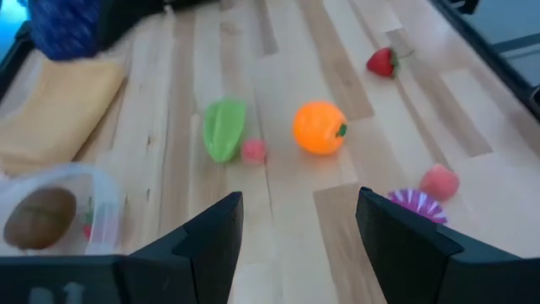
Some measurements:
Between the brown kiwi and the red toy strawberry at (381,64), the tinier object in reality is the red toy strawberry.
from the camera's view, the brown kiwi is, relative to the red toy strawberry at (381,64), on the left.
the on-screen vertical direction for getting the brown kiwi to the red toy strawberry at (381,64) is up
